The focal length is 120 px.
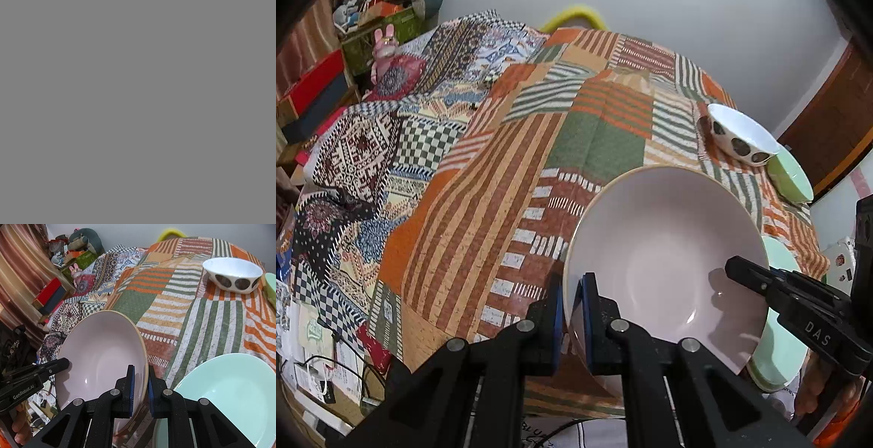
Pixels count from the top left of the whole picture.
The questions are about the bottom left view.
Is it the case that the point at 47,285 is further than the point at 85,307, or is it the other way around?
the point at 47,285

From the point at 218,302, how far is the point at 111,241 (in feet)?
5.370

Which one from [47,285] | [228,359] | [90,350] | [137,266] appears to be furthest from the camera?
[47,285]

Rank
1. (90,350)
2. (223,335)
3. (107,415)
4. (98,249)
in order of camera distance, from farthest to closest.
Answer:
(98,249)
(90,350)
(223,335)
(107,415)

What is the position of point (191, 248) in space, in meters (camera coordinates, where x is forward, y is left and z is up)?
(0.453, -0.279, 0.464)

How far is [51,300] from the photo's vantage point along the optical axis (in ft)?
2.389

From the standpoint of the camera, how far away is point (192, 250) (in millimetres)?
447

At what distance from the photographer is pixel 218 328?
0.149m

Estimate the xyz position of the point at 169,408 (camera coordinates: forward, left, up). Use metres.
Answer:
(0.064, -0.020, -0.046)

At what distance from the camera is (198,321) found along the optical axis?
0.571 ft

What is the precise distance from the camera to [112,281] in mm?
695

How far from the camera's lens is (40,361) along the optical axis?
1.554 feet

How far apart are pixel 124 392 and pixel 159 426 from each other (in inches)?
2.90

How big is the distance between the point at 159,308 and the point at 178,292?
0.062m

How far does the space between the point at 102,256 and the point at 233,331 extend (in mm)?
935

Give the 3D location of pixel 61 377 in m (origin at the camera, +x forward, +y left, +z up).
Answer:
(0.153, 0.122, -0.065)

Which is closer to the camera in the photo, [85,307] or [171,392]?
[171,392]

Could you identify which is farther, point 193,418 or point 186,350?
point 186,350

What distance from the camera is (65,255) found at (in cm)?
106.6

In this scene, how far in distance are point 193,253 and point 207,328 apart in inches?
19.89

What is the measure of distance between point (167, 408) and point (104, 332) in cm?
13.1

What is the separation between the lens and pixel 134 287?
0.296 meters

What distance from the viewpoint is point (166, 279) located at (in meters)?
0.278
